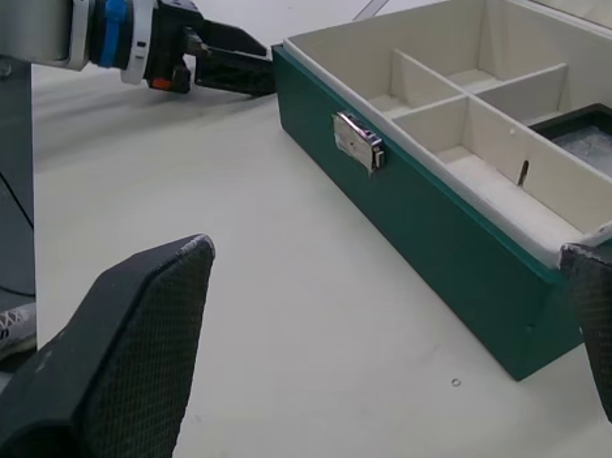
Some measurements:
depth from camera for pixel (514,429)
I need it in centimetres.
~17.6 cm
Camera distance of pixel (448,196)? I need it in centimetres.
~19.0 cm
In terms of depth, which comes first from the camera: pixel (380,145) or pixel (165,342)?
pixel (165,342)
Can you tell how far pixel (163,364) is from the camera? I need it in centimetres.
~7.8 cm
